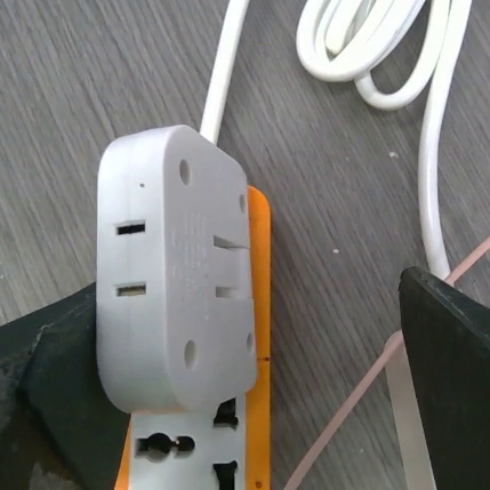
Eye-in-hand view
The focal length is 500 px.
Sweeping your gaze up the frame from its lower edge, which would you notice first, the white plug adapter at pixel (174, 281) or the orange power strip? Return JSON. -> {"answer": "the orange power strip"}
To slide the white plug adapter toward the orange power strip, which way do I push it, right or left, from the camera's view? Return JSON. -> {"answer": "right"}
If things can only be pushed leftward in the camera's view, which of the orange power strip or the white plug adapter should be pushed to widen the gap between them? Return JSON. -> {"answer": "the white plug adapter"}
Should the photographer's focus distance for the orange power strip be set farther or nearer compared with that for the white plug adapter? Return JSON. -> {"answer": "farther"}
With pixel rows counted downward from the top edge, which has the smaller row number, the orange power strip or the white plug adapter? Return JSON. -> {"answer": "the white plug adapter"}
